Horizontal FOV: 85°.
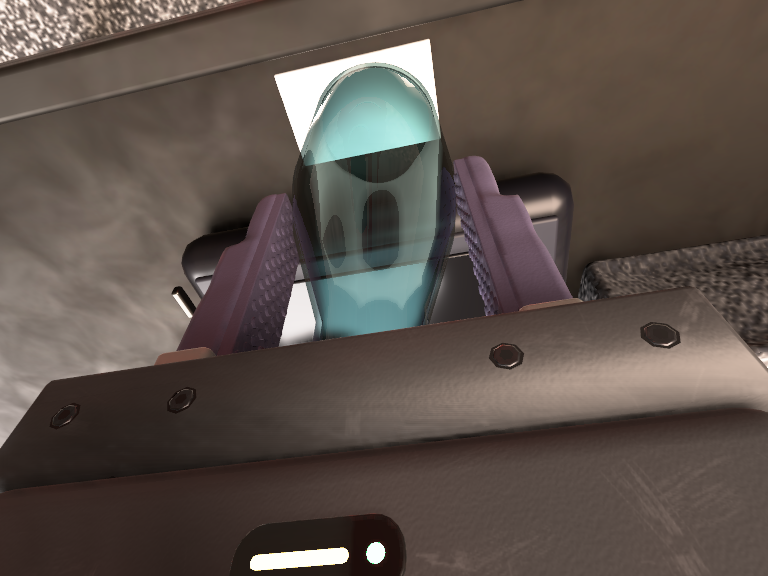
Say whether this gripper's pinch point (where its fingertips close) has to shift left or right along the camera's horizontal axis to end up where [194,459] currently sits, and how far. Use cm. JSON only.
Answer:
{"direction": "left", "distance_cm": 2.2}

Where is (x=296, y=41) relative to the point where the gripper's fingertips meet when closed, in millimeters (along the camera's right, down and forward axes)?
(-39, -90, 57)

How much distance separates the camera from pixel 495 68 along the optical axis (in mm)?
230

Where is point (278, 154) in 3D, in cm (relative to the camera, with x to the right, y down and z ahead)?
(-6.5, -8.3, 26.0)

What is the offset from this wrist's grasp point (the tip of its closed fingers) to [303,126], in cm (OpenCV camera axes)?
(-4.4, -6.4, 9.8)

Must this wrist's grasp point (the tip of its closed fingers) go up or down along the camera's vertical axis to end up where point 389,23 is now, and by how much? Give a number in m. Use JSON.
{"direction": "up", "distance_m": 0.096}

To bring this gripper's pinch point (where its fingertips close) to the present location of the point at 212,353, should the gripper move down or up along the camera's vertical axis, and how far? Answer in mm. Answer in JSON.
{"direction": "down", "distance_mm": 45}

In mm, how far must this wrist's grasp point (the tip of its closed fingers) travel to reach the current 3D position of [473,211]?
47

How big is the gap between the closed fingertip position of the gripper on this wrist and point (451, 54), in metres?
0.127

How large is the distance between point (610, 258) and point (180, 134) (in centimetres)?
30.8

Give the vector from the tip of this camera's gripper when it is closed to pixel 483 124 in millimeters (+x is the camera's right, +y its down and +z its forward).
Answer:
(63, -66, 100)

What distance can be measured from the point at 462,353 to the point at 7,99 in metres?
0.287

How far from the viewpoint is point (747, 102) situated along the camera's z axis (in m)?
0.243

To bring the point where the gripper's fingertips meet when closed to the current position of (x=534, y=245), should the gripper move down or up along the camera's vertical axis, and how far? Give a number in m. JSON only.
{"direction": "down", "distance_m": 0.021}

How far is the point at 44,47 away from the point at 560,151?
3.680ft

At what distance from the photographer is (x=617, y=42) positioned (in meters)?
0.222

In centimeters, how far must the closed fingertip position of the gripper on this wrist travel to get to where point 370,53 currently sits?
11.9

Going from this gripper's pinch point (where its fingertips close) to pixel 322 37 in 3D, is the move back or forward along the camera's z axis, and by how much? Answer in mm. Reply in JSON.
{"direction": "forward", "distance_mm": 56}

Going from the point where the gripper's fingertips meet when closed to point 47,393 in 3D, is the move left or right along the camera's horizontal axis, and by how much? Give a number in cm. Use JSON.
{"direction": "left", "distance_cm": 5.5}

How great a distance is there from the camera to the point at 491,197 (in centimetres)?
11.5
